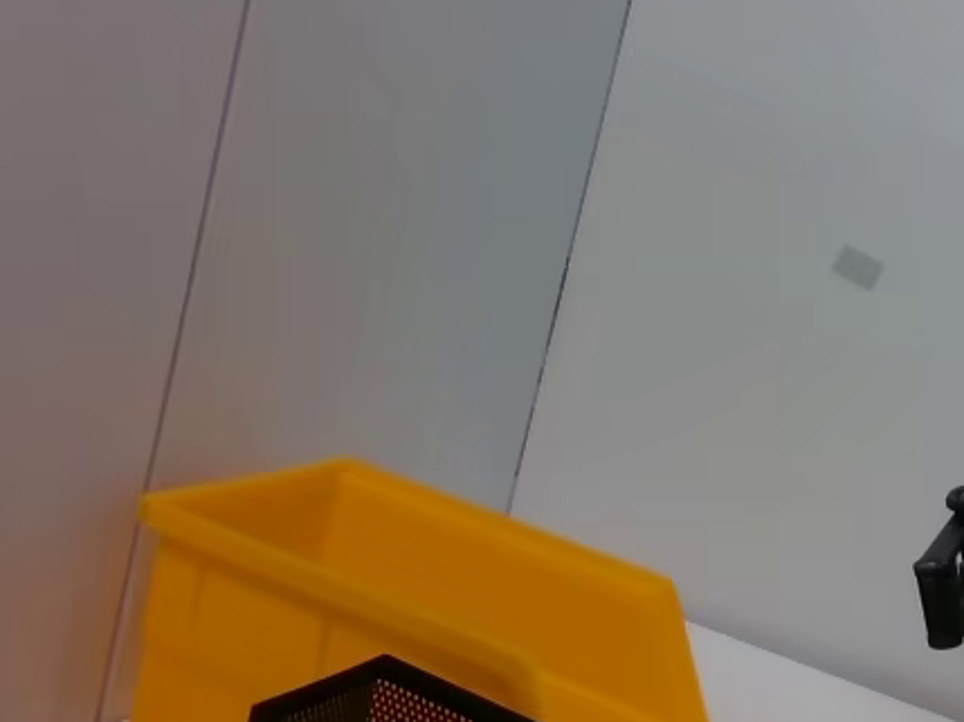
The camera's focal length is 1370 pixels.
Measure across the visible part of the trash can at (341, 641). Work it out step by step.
True span ≈ 22.6 cm
Edges: (141, 634), (689, 654)
Span in pixels = √((689 - 141)² + (654 - 634)²) = 548 px
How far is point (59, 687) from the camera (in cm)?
56.8
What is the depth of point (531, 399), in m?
0.953
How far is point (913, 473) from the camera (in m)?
0.880
